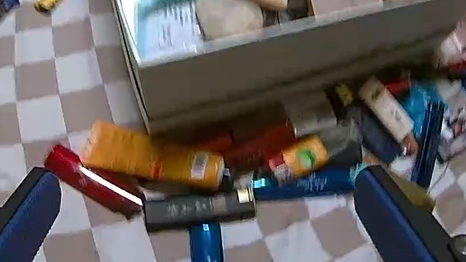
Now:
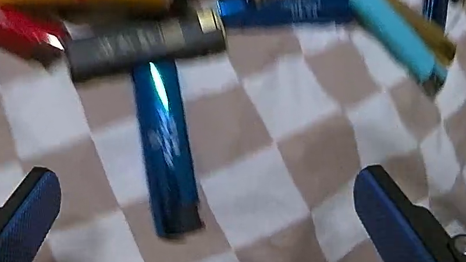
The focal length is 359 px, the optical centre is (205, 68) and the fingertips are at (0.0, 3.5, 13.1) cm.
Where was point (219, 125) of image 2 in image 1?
out of view
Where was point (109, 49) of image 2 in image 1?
[175, 212]
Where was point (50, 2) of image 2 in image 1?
[132, 173]
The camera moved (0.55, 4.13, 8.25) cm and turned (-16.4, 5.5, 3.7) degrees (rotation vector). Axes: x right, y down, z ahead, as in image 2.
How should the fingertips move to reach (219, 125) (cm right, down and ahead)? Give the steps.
In image 1: out of view, so can't triangulate
Depth ≈ 17.2 cm
Right of the camera = (x − centre x) × depth ÷ focal length = (219 − 205) × 17.2 ÷ 359 = 0.7 cm
Down from the camera = (y − centre y) × depth ÷ focal length = (125 − 68) × 17.2 ÷ 359 = 2.7 cm
From the fingertips = (right, down, depth) − fingertips = (0.7, 2.7, 17.2) − (0.0, 3.5, 13.1) = (0.7, -0.8, 4.1) cm
If I closed now, would that point be between the fingertips? no
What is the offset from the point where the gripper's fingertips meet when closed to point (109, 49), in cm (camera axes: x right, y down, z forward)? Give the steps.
In image 1: (175, 212)
Lens distortion: too large to triangulate
Depth ≈ 16.7 cm
Right of the camera = (x − centre x) × depth ÷ focal length = (109 − 205) × 16.7 ÷ 359 = -4.5 cm
Down from the camera = (y − centre y) × depth ÷ focal length = (49 − 68) × 16.7 ÷ 359 = -0.9 cm
From the fingertips = (right, down, depth) − fingertips = (-4.5, -0.9, 16.7) − (0.0, 3.5, 13.1) = (-4.5, -4.4, 3.6) cm
If I closed now, would that point be between the fingertips? no
